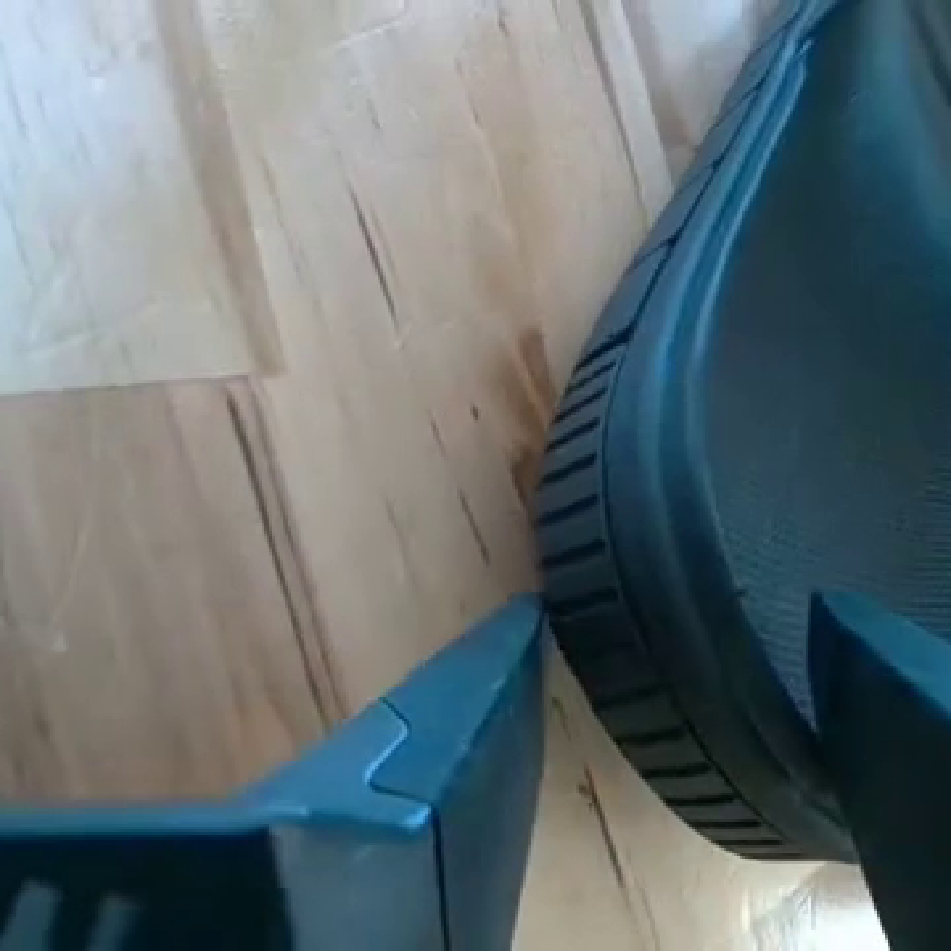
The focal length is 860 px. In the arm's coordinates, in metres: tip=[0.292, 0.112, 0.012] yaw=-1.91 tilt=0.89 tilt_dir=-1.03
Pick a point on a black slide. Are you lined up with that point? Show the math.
Black slide: at (788, 484)
Going straight down, the gripper lands at: (688, 622)
Offset right in the image ≈ 0.039 m
Offset up in the image ≈ 0.029 m
Image right, in the arm's axes = (cos(yaw), sin(yaw)) = (cos(-1.91), sin(-1.91)) = (-0.333, -0.943)
Image up, in the arm's axes = (-sin(yaw), cos(yaw)) = (0.943, -0.333)
Move = offset right × image right + offset up × image up = 0.039 × (-0.333, -0.943) + 0.029 × (0.943, -0.333) = (0.014, -0.046) m
Target = tip + move = (0.292, 0.112) + (0.014, -0.046) = (0.306, 0.066) m
Length of the move = √(0.014² + (-0.046)²) = 0.048 m
Lined up (within 0.02 m)? 0.048 ≥ 0.02, so no
